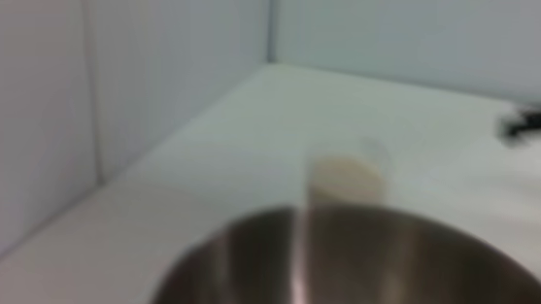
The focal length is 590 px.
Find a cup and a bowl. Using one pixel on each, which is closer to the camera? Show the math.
Cup: pixel (345, 179), depth ≈ 47.8 cm
Bowl: pixel (358, 278), depth ≈ 39.9 cm
Depths: 39.9 < 47.8
Closer to the camera: bowl
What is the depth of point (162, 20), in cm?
59.4
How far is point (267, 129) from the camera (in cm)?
68.4
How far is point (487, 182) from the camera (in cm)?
58.4
